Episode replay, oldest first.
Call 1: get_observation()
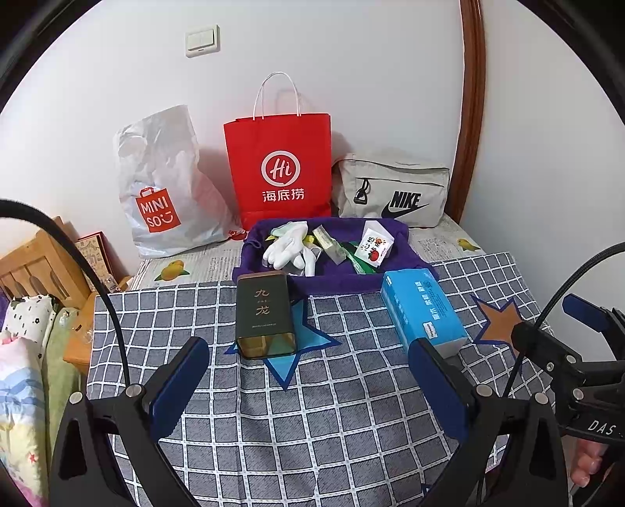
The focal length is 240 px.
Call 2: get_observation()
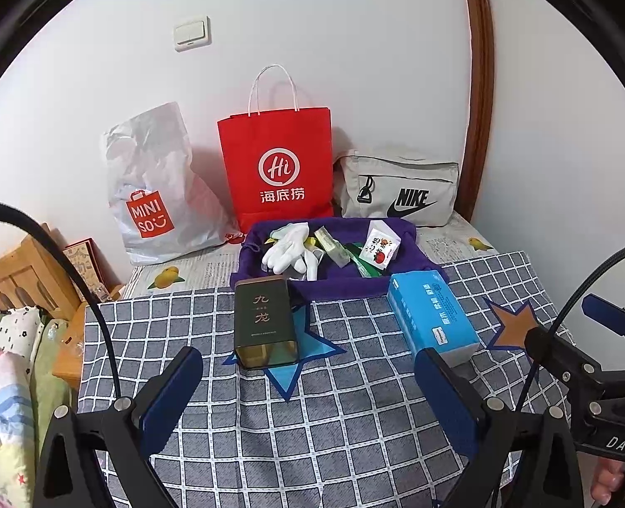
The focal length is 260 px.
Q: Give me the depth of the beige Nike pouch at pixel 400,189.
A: 56.1 centimetres
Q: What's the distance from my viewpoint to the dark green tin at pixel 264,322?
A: 31.2 centimetres
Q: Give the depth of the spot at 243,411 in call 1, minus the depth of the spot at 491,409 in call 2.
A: 20.7 centimetres
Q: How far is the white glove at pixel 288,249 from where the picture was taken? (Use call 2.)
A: 43.2 centimetres
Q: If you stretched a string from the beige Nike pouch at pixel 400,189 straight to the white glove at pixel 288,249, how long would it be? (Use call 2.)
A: 31.4 centimetres
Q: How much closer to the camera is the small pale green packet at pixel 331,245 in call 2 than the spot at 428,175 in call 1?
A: 10.2 centimetres
